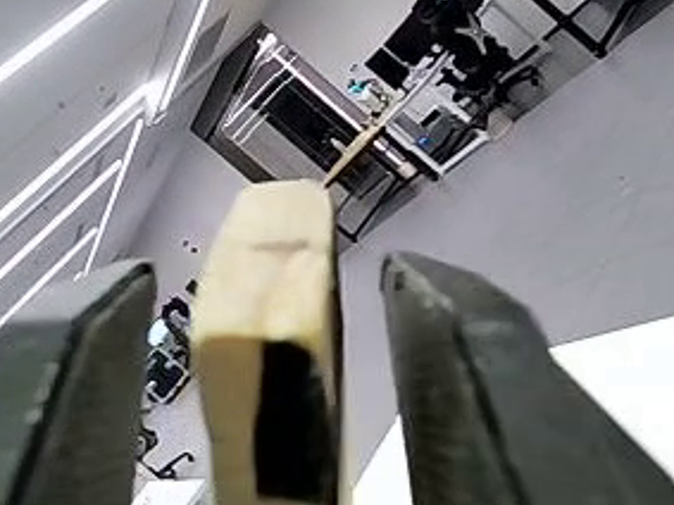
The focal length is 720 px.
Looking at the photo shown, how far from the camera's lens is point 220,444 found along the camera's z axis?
0.269ft

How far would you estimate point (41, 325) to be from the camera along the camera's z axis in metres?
0.076

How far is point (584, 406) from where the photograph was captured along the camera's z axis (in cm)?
6.9

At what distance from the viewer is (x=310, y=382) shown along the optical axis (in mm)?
79

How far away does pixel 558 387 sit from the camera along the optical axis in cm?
7.0

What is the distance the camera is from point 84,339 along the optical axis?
0.074 metres

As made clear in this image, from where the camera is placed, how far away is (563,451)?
0.212 feet

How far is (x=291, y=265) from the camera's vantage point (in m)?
0.087
